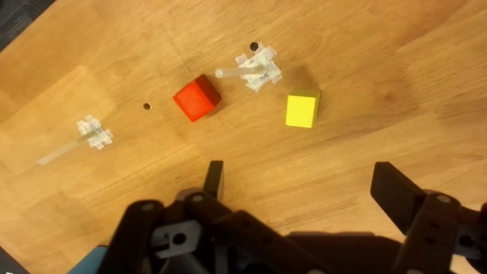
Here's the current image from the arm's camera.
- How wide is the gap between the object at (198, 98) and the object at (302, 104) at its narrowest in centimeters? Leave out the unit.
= 7.8
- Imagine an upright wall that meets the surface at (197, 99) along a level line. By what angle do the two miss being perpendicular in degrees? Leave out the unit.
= 0
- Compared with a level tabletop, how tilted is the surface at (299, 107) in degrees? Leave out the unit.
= 10
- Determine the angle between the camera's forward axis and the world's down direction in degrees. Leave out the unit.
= 30
